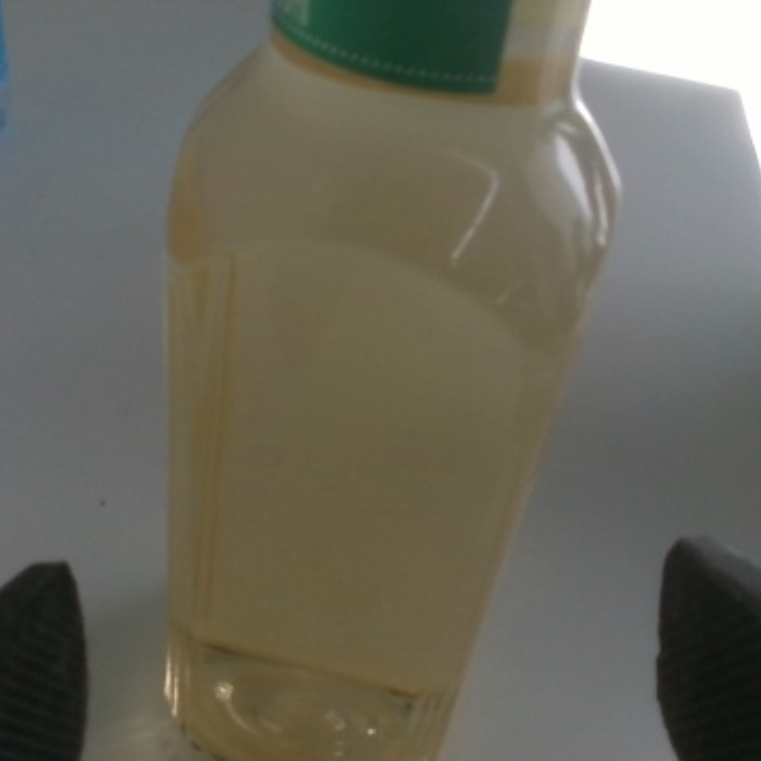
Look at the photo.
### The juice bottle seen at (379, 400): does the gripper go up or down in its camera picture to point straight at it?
up

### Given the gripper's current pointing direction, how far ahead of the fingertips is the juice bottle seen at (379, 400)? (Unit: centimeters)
2.7 cm

